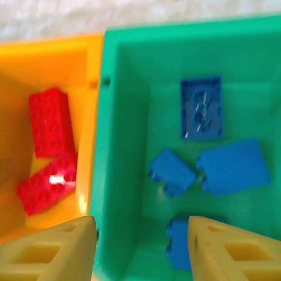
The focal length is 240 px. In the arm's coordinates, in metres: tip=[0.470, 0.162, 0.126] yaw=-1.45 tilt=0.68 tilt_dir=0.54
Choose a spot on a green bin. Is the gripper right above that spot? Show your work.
Green bin: at (128, 142)
Going straight down, the gripper lands at: (183, 201)
Gap right in the image ≈ -0.029 m
Gap up in the image ≈ 0.044 m
Image right, in the arm's axes = (cos(yaw), sin(yaw)) = (cos(-1.45), sin(-1.45)) = (0.121, -0.993)
Image up, in the arm's axes = (-sin(yaw), cos(yaw)) = (0.993, 0.121)
Move = gap right · image right + gap up · image up = -0.029 · (0.121, -0.993) + 0.044 · (0.993, 0.121) = (0.040, 0.034) m
Goal = tip + move = (0.470, 0.162) + (0.040, 0.034) = (0.510, 0.196) m
Length of the move = √(0.040² + 0.034²) = 0.052 m
Lined up (within 0.02 m)? 0.052 ≥ 0.02, so no
